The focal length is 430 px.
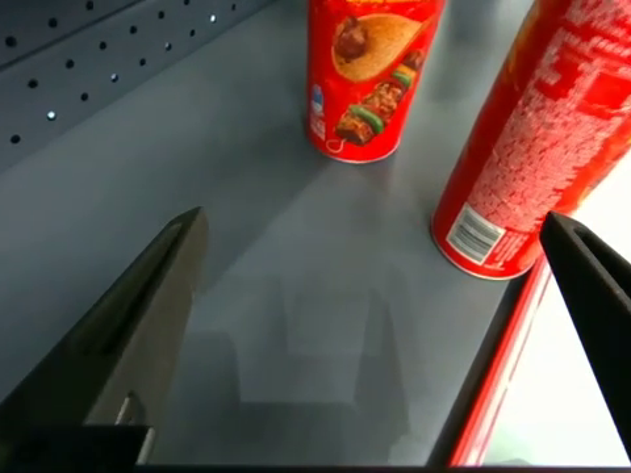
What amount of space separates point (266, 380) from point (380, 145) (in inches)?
6.43

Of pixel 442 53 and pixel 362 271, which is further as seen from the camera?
pixel 442 53

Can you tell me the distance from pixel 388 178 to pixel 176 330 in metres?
0.21

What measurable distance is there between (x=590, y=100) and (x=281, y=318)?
0.548 ft

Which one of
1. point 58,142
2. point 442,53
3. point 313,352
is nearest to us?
point 313,352

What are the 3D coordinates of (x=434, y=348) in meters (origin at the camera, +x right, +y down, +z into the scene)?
(0.061, 0.058, 0.216)

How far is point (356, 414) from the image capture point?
19.7cm

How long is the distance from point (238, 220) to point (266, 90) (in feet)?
0.42

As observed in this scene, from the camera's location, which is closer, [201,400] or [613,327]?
[613,327]

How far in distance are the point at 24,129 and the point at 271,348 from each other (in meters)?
0.21

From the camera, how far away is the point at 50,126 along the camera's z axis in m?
0.29

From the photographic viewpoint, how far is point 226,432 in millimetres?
193

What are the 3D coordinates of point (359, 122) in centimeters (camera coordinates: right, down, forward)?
(2.8, -6.9, 26.3)

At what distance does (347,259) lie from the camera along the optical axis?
247 mm

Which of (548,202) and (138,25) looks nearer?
(548,202)

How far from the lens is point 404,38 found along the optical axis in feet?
0.71

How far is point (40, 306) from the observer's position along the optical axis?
22.7 cm

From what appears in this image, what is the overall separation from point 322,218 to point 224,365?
4.03 inches

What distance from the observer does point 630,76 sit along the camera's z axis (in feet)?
0.46

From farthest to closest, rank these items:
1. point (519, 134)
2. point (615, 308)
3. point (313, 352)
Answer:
point (313, 352), point (519, 134), point (615, 308)

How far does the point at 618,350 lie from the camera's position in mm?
86

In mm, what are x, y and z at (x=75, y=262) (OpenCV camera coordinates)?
(-129, 14, 243)

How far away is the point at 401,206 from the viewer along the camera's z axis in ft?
0.89
